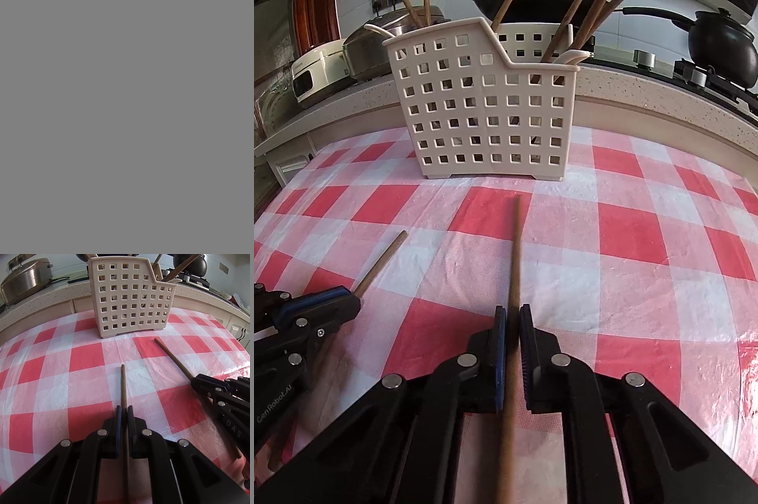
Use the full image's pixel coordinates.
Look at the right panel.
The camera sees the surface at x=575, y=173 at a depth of 22.0 cm.
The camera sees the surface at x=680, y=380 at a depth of 9.5 cm.
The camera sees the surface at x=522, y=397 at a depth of 10.3 cm.
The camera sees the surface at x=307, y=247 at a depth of 18.2 cm.
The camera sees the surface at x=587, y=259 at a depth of 15.4 cm.
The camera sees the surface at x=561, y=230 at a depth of 17.2 cm.
